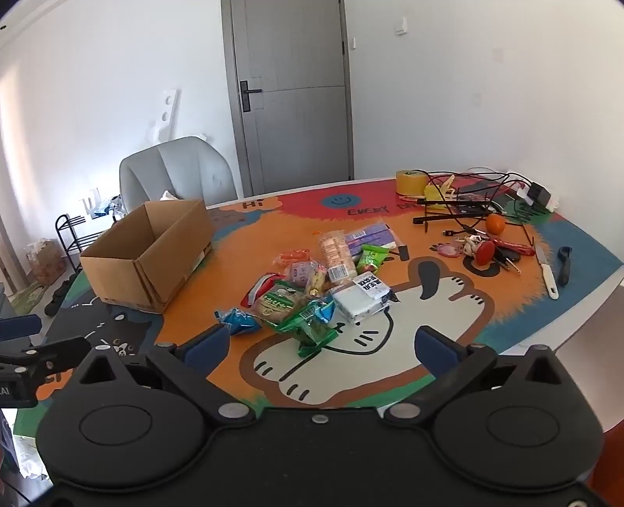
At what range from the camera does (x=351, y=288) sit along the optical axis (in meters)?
0.373

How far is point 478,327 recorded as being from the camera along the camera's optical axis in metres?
0.328

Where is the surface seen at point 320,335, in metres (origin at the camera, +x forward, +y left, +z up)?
(0.321, 0.000, -0.088)

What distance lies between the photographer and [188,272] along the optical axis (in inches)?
17.53

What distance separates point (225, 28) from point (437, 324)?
218.3 centimetres

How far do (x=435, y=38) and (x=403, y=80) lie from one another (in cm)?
35.7

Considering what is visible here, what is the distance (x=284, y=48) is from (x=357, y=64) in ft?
1.736

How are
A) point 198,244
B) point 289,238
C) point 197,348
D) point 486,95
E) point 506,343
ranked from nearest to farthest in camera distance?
point 197,348, point 506,343, point 198,244, point 289,238, point 486,95

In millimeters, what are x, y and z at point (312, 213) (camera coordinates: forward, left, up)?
(642, 18, 98)

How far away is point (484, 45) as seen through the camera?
66.4 centimetres

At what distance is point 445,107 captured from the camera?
0.998 m

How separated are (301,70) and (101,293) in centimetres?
200.5

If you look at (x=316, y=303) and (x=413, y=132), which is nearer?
(x=316, y=303)

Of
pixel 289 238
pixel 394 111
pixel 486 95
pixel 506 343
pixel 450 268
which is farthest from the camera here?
pixel 394 111

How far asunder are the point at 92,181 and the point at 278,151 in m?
1.541

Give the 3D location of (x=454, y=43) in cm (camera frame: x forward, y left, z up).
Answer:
(79.4, -51.0, 80.9)

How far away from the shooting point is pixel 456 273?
423 mm

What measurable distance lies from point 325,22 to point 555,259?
6.995ft

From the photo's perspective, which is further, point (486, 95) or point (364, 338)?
point (486, 95)

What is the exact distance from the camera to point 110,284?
14.21 inches

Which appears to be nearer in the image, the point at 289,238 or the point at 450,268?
the point at 450,268

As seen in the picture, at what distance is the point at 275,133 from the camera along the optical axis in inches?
78.66

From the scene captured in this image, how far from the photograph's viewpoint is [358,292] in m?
0.367
